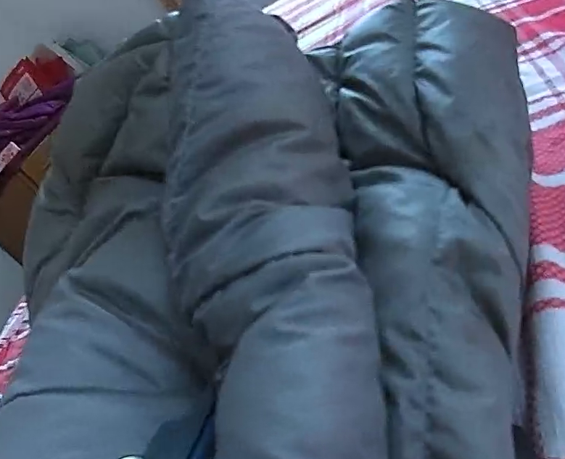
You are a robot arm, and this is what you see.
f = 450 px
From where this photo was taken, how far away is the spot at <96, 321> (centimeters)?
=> 12.3 centimeters
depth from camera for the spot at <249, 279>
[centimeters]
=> 10.0 centimeters
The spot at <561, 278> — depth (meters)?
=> 0.106 meters
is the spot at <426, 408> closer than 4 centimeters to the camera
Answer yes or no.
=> No
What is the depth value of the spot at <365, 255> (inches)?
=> 4.2 inches
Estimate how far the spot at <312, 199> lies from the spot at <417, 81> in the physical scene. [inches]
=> 2.0 inches
